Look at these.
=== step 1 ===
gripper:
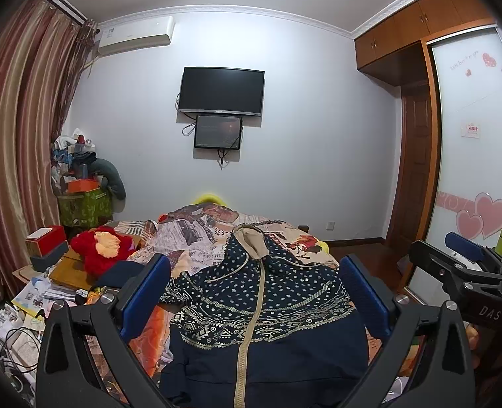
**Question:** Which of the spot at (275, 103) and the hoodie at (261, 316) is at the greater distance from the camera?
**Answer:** the spot at (275, 103)

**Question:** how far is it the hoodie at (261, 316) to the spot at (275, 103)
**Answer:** 1.75 m

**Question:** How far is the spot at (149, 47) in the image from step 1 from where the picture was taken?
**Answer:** 1.37 m

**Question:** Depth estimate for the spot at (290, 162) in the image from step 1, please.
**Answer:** 1.86 m

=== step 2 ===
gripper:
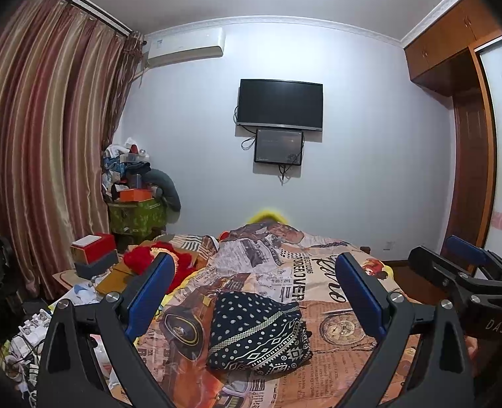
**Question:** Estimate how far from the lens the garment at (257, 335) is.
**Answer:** 0.37 m

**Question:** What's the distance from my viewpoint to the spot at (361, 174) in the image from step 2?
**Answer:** 1.64 m

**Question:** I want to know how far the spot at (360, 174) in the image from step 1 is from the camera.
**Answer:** 1.98 m

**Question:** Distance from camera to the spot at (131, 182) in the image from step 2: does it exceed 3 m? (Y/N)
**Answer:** N

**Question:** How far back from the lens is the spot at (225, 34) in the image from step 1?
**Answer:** 1.44 m

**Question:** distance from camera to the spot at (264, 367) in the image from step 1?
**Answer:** 0.24 m

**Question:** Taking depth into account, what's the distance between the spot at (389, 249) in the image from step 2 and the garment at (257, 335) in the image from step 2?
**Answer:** 2.00 m

